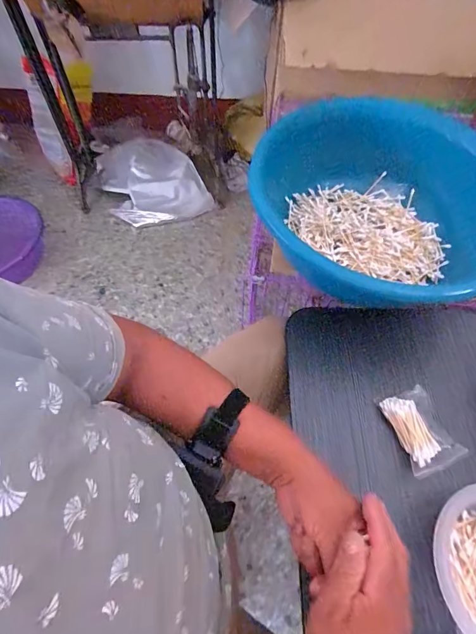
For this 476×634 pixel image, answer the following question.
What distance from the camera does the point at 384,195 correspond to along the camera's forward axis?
2.139ft

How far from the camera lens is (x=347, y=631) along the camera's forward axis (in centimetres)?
26.1

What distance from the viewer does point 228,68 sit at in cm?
99.3

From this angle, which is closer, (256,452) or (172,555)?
(172,555)

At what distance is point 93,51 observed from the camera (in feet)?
3.325

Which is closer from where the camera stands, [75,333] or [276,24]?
[75,333]

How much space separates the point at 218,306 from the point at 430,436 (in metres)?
0.756

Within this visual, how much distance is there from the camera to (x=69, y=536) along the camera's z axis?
0.195 metres

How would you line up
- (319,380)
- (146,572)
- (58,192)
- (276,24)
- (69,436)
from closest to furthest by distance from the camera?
(69,436) → (146,572) → (319,380) → (276,24) → (58,192)

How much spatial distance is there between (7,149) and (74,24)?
62.5 centimetres

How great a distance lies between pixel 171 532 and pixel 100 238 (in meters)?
1.135

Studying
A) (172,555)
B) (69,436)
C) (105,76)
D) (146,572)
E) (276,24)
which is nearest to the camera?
(69,436)

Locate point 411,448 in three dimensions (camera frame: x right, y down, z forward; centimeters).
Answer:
(22.1, 16.7, 44.8)

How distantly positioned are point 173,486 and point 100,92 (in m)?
1.350

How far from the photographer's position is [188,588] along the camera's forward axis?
27.5 centimetres

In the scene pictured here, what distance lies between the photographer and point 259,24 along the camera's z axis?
0.774m

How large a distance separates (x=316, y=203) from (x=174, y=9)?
641 mm

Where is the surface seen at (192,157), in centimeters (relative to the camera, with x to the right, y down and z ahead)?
(-16.9, -59.3, 131.1)

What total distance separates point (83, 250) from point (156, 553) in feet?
3.773

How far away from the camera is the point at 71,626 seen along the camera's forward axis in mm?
182

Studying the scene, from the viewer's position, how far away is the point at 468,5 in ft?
2.286

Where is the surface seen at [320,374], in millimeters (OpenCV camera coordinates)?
(121, 85, 514)

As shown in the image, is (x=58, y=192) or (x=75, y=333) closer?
(x=75, y=333)
